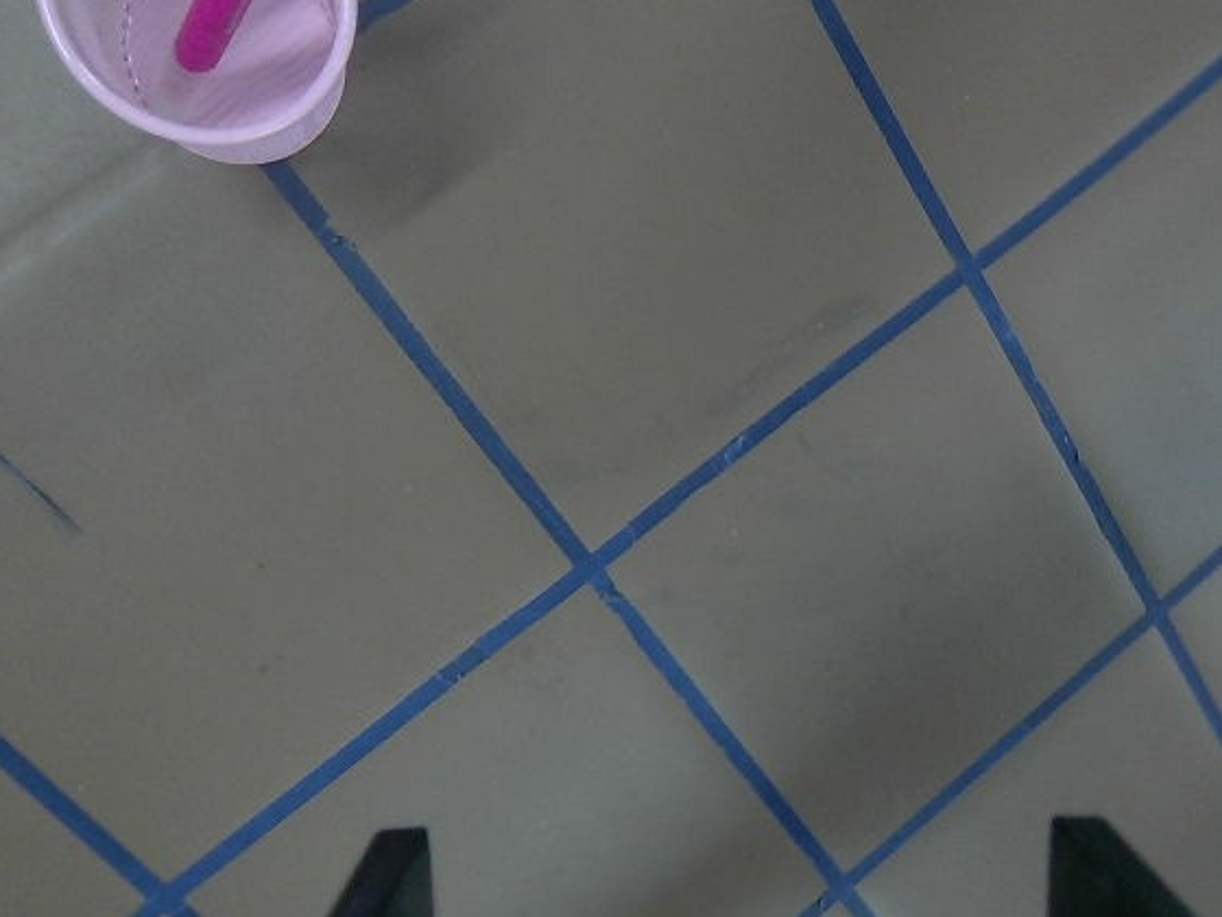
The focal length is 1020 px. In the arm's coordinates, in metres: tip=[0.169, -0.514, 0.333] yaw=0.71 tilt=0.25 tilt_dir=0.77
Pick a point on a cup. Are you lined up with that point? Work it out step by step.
Cup: at (114, 12)
Going straight down, the gripper lands at: (513, 537)
Gap right in the image ~ -0.152 m
Gap up in the image ~ 0.223 m
Image right, in the arm's axes = (cos(yaw), sin(yaw)) = (cos(0.71), sin(0.71)) = (0.758, 0.652)
Image up, in the arm's axes = (-sin(yaw), cos(yaw)) = (-0.652, 0.758)
Move = gap right * image right + gap up * image up = -0.152 * (0.758, 0.652) + 0.223 * (-0.652, 0.758) = (-0.261, 0.070) m
New position = tip + move = (0.169, -0.514) + (-0.261, 0.070) = (-0.092, -0.444) m
Distance to move = sqrt((-0.261)**2 + 0.070**2) = 0.270 m
Lined up (within 0.02 m)? 0.270 >= 0.02, so no
